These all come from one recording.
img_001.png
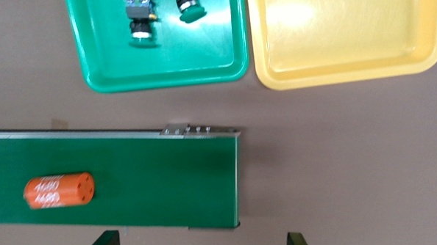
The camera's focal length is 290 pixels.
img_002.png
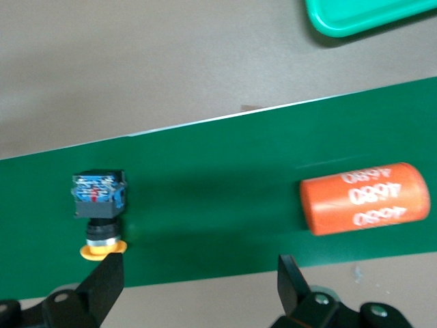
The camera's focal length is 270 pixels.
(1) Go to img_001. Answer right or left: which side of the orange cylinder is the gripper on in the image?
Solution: right
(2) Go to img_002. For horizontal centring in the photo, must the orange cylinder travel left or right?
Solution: left
